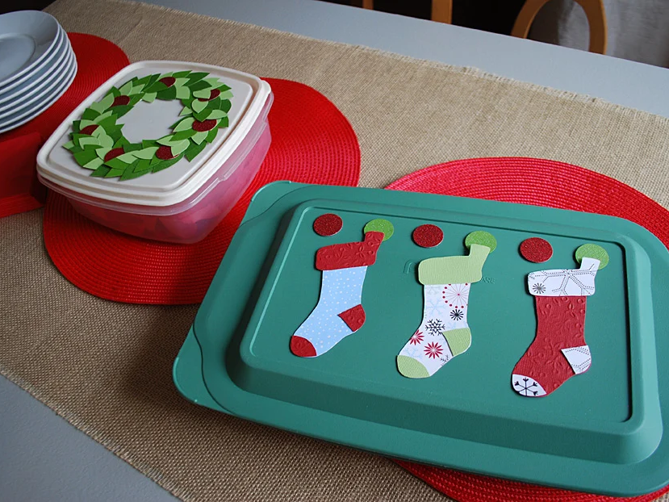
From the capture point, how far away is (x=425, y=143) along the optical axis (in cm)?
82

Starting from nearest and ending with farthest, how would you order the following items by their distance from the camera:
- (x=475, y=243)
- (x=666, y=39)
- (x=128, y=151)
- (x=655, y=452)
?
(x=655, y=452), (x=475, y=243), (x=128, y=151), (x=666, y=39)

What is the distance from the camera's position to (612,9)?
4.32 ft

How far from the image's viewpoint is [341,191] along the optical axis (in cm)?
65

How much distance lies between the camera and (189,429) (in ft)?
1.97

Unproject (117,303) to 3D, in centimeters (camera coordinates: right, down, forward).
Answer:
(-26, 6, 72)

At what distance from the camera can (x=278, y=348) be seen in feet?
1.75

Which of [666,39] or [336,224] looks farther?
[666,39]

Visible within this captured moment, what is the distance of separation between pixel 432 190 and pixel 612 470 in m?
0.39

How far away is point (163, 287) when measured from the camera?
2.33ft

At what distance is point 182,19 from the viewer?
42.8 inches

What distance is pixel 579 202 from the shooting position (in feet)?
2.33

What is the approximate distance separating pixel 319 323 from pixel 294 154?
36cm

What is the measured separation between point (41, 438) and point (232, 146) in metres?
0.38

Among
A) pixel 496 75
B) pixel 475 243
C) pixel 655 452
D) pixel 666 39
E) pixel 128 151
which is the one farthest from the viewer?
pixel 666 39

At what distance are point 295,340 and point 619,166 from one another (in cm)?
50

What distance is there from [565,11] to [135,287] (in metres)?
1.15

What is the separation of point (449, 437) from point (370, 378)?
0.27 ft

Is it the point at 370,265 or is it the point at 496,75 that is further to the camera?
the point at 496,75

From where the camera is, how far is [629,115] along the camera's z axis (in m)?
0.80

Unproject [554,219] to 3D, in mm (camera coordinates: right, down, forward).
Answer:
(229, -33, 604)

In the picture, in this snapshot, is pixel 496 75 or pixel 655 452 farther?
pixel 496 75

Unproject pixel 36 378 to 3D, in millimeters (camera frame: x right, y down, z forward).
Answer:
(-331, 142, 659)
